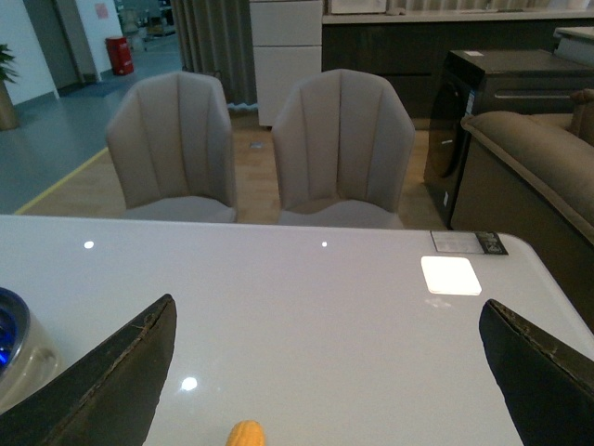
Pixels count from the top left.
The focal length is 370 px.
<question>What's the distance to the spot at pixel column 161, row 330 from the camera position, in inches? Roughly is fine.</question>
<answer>4 inches.</answer>
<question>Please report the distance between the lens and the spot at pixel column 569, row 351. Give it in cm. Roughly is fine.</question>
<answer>About 8 centimeters.</answer>
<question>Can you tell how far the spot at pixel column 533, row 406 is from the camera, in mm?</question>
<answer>Looks like 81 millimeters.</answer>
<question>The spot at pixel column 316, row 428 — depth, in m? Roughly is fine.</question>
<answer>It's 0.43 meters away.</answer>
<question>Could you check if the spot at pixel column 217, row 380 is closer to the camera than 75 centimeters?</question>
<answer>Yes.</answer>
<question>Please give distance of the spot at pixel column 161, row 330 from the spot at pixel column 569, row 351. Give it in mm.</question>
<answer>The distance is about 92 millimeters.</answer>
